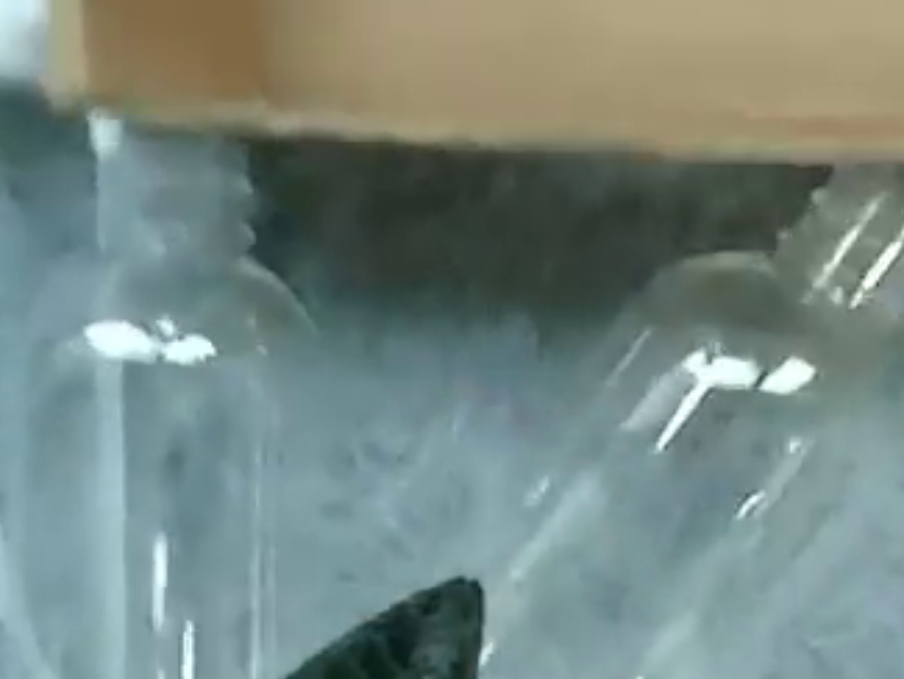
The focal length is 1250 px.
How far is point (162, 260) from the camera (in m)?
0.167
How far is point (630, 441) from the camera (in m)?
0.181
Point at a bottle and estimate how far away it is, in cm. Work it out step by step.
Position in the image: (632, 621)
Edge pixels: (532, 500), (782, 629)
Size in pixels = √((782 - 532)² + (629 - 500)²) = 281 px
Actual size ≈ 4.1 cm
Depth = focal length · actual size / size in pixels = 1250 · 4.1 / 281 = 18.2 cm
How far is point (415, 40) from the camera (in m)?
0.181
